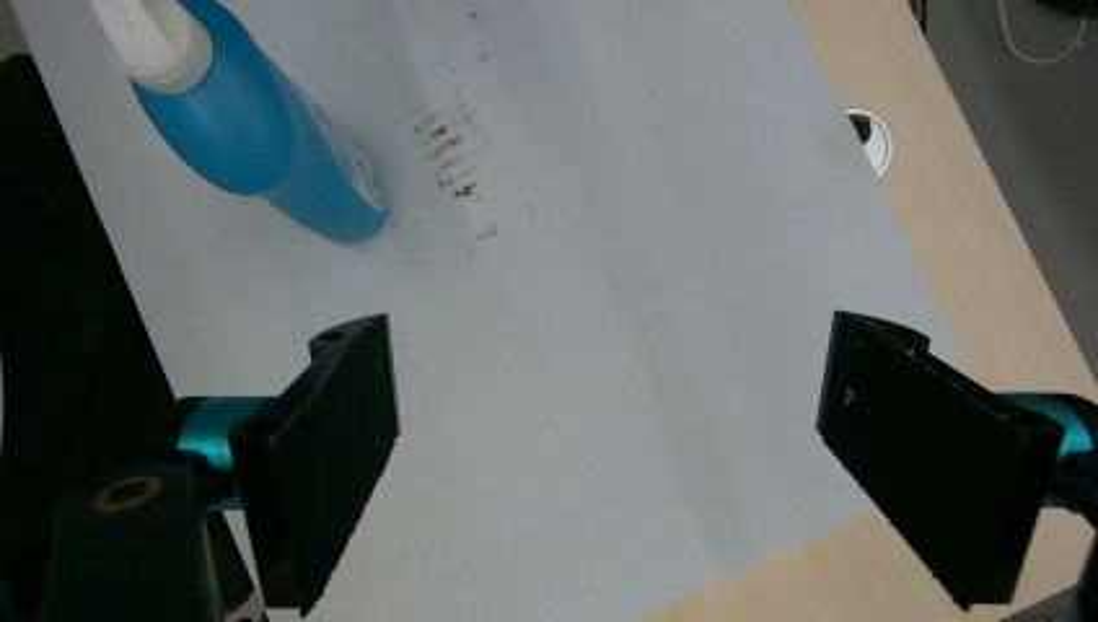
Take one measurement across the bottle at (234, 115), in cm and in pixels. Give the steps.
True span ≈ 5.3 cm
Edges: (188, 161), (279, 72)
Span in the image = √((279 - 188)² + (161 - 72)²) = 127 px
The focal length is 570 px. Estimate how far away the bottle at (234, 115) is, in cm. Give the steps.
Distance from the camera = focal length · true span / span in the image = 570 · 5.3 / 127 = 23.8 cm
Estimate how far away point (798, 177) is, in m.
0.389
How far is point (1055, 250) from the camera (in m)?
1.065
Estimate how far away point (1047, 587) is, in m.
0.381
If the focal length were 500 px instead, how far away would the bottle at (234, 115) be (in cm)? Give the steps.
Distance from the camera = focal length · true span / span in the image = 500 · 5.3 / 127 = 20.9 cm
